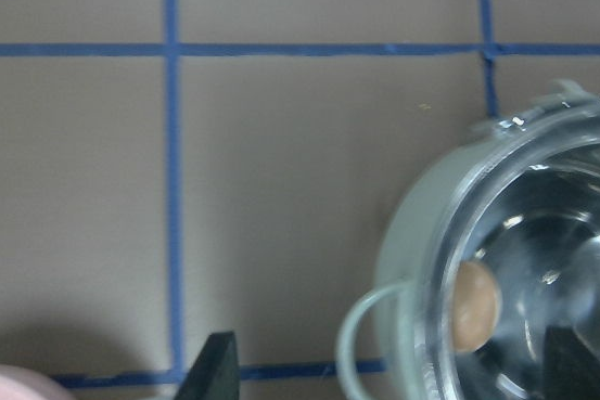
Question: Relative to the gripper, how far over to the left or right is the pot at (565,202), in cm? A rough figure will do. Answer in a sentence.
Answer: Measured sideways from the fingers, the position of the pot at (565,202) is 14 centimeters to the right.

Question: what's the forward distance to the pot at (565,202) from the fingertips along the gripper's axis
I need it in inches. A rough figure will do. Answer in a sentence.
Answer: Along where the gripper points, the separation between its tips and the pot at (565,202) is 8 inches.

